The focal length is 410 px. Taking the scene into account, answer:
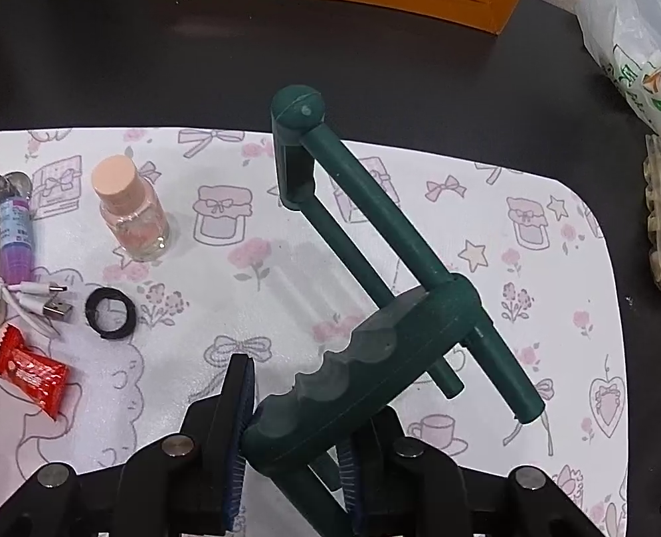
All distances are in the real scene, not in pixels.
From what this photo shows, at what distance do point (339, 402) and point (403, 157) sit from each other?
0.199 metres

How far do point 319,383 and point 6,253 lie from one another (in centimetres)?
19.1

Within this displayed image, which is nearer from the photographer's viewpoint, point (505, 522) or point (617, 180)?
point (505, 522)

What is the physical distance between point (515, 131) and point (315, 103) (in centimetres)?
24.5

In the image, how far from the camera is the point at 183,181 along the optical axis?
0.712 ft

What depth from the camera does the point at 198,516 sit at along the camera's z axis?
0.061 m

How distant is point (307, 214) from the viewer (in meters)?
0.142

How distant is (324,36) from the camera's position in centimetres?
28.6

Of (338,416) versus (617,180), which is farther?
(617,180)

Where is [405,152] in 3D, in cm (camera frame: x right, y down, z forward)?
(4.8, -7.3, 24.8)

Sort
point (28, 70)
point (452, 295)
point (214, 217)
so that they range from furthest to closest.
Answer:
point (28, 70), point (214, 217), point (452, 295)

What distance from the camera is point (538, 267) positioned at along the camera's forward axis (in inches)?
9.10

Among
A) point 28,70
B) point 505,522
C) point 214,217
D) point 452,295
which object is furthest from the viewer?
point 28,70

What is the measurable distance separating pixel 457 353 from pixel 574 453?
100 millimetres

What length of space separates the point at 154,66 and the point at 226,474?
0.925ft

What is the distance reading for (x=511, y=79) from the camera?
0.996 ft

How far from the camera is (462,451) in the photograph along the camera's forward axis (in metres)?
0.183

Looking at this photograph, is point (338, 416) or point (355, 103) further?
point (355, 103)

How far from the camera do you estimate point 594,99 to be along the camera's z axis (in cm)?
32.4

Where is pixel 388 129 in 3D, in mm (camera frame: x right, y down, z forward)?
(39, -90, 254)

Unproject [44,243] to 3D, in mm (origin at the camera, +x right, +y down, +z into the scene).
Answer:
(-161, -14, 190)

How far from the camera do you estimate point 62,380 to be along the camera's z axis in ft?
0.513

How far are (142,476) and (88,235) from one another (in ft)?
0.577
